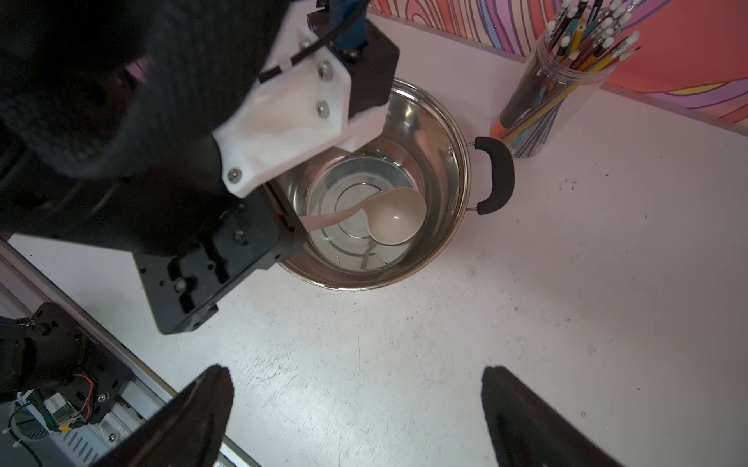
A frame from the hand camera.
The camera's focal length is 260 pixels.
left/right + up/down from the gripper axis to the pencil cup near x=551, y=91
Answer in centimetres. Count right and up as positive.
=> 22.4, 9.0
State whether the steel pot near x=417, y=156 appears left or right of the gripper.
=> right
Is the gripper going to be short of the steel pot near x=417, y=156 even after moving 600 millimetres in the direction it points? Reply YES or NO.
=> NO
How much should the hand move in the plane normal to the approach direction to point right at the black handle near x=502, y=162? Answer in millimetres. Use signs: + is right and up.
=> 152, 25
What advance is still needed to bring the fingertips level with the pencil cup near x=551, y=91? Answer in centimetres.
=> 28.7
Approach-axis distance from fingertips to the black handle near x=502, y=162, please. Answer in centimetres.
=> 22.5
